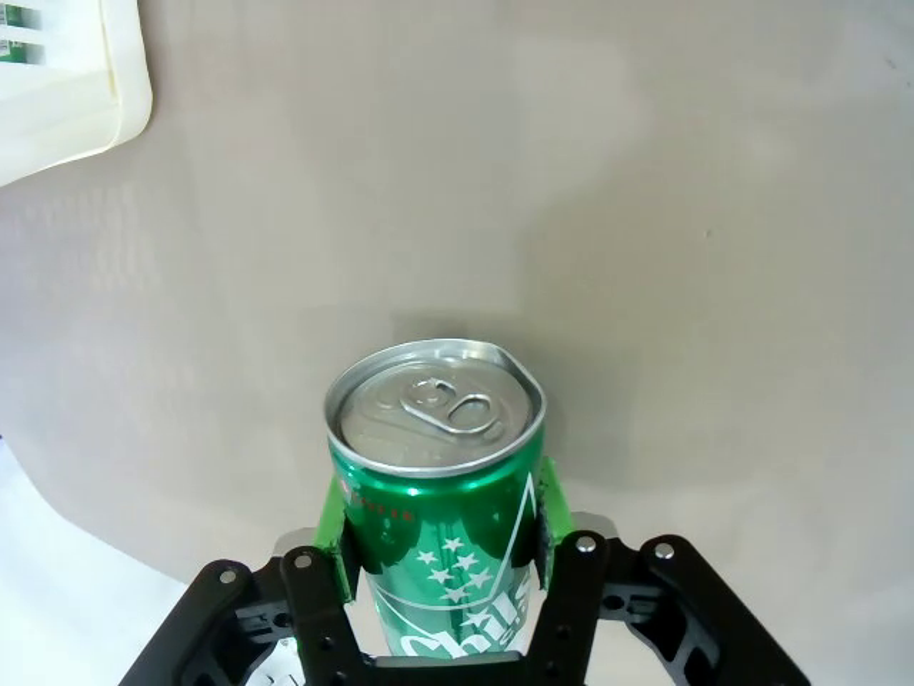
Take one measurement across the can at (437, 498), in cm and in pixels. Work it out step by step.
Physical size ≈ 4.5 cm
Edges: (346, 512), (533, 485)
Size in the image = sqrt((533 - 346)^2 + (512 - 485)^2) = 189 px
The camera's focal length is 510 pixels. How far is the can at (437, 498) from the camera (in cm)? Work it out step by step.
Distance = focal length * physical size / size in the image = 510 * 4.5 / 189 = 12.1 cm
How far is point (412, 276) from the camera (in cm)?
14.0
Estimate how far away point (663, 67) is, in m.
0.093
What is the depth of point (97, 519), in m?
0.355
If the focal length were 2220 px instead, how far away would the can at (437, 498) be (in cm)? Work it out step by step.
Distance = focal length * physical size / size in the image = 2220 * 4.5 / 189 = 52.9 cm
